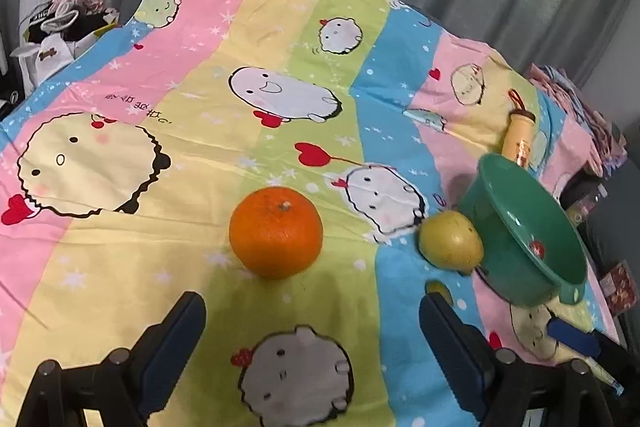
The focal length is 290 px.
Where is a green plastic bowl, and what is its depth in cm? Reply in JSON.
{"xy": [529, 233], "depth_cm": 35.8}
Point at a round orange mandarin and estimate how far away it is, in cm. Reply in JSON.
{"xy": [275, 231], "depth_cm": 17.7}
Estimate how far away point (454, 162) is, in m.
0.428
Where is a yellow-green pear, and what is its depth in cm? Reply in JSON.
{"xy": [451, 239], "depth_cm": 23.8}
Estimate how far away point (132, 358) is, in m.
0.066
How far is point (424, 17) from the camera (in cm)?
46.4
